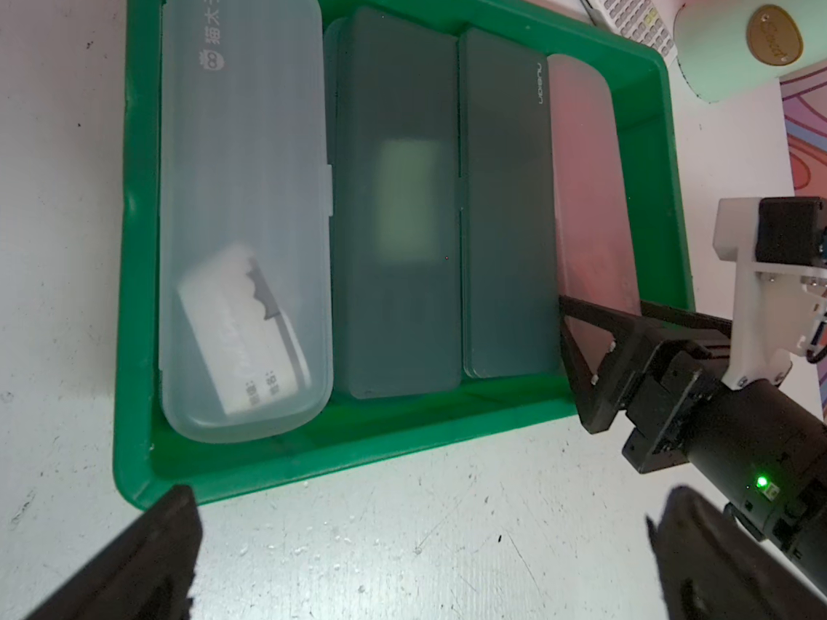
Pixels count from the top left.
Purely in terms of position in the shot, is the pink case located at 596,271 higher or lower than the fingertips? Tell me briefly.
In the shot, the pink case located at 596,271 appears higher than the fingertips.
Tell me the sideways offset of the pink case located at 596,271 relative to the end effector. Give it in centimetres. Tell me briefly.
My estimate is 12.1 centimetres right.
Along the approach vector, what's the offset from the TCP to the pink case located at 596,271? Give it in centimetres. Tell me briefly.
Still 23.7 centimetres.
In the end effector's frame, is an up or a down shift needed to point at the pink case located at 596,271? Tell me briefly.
Shift down.
